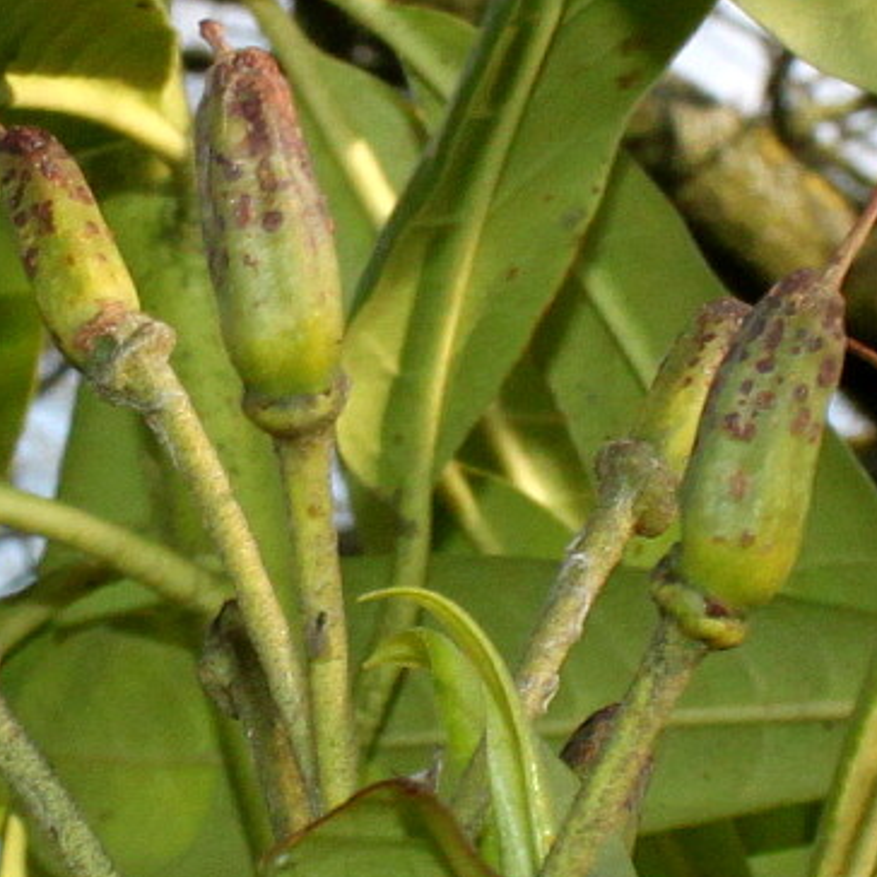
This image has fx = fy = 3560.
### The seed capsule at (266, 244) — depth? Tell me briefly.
Measured from the camera, the seed capsule at (266, 244) is 0.177 meters away.

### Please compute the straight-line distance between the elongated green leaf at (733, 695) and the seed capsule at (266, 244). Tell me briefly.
Straight-line distance, the elongated green leaf at (733, 695) to the seed capsule at (266, 244): 0.074 meters.

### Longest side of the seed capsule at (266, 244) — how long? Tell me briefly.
At its longest, the seed capsule at (266, 244) measures roughly 0.021 meters.

